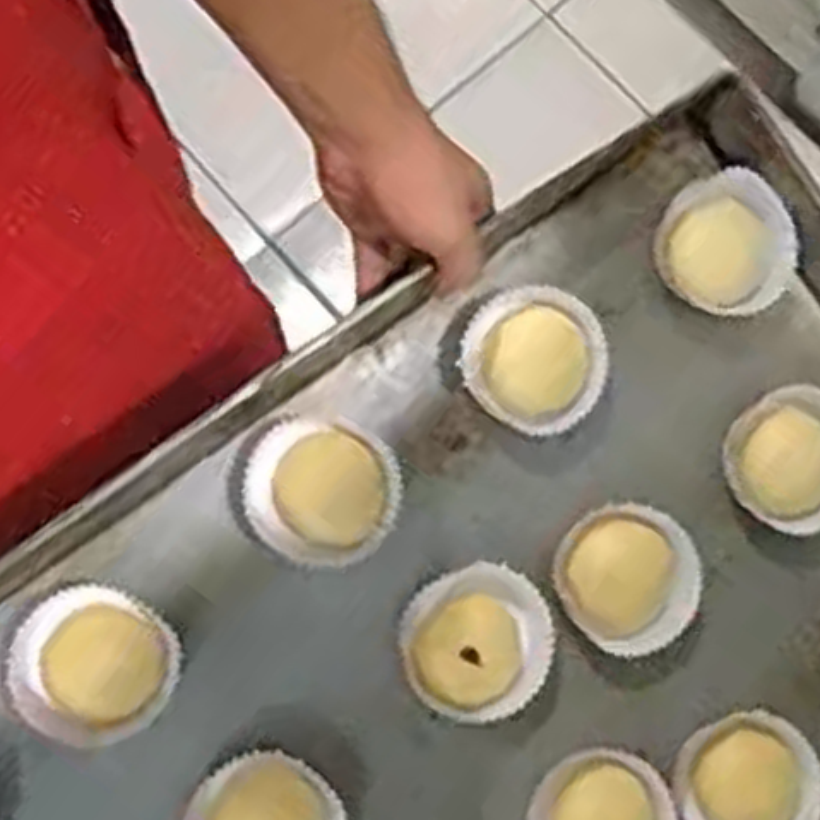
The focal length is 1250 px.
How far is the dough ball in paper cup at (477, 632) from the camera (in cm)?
68.6
